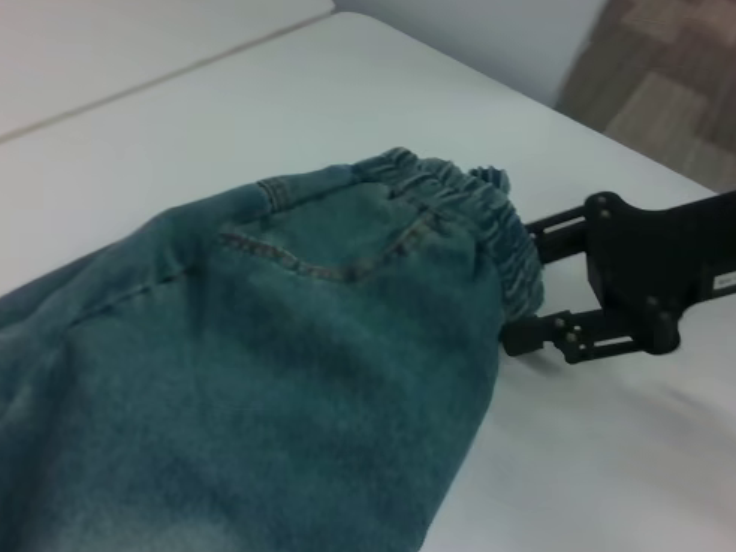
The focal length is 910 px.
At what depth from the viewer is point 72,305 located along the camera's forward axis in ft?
1.255

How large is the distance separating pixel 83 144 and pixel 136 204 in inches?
2.25

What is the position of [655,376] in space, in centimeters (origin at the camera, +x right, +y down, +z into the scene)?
(15.5, 5.4, 50.4)

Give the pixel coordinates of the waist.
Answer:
(465,208)

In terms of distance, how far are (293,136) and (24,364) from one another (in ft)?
0.927

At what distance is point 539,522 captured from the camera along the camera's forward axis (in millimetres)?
388

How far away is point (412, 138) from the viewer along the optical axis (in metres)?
0.645

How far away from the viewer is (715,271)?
423mm

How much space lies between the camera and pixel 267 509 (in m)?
0.332

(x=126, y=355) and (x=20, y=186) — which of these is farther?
(x=20, y=186)

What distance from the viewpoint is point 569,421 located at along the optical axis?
449mm

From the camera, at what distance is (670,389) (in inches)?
19.61

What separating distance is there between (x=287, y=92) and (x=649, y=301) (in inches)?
12.54

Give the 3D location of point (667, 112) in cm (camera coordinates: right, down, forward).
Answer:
(87.1, -47.6, 273.3)

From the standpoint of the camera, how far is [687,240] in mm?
433

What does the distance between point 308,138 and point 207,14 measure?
171 mm

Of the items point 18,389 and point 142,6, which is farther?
point 142,6

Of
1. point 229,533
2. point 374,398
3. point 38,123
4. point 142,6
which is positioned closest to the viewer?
point 229,533
